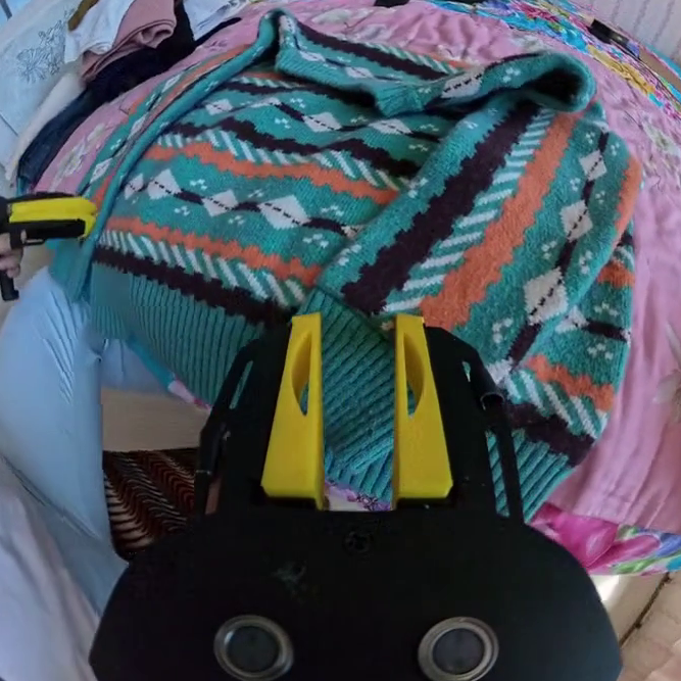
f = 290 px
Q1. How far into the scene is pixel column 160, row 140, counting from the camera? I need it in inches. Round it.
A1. 10 inches.

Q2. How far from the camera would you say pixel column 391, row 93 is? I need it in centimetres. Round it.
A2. Estimated at 20 centimetres.

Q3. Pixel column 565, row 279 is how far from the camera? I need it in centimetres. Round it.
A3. Roughly 15 centimetres.

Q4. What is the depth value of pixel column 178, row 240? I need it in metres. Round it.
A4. Roughly 0.22 metres from the viewpoint.

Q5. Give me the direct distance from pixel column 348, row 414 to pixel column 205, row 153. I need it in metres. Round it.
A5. Looks like 0.27 metres.

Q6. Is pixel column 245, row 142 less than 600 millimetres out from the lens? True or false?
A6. True

